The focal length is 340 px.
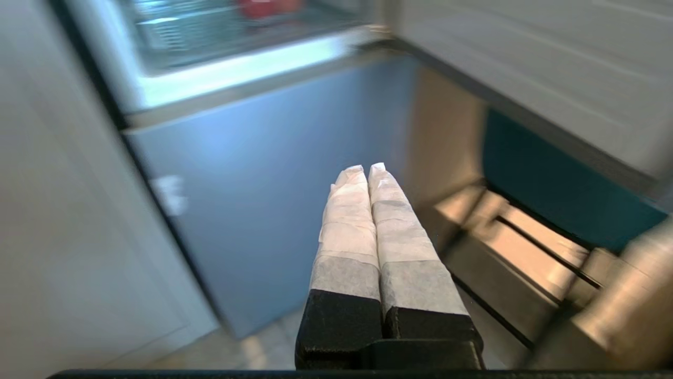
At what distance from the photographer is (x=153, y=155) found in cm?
52.8

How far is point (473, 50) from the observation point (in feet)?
1.541

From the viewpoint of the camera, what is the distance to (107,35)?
41.1 cm

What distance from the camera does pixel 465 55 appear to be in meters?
0.482

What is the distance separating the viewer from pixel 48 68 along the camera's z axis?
439 mm

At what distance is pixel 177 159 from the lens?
53.9 cm

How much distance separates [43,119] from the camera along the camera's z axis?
1.599 ft

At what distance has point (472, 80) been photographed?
50.0cm

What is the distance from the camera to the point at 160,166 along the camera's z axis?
54.4cm
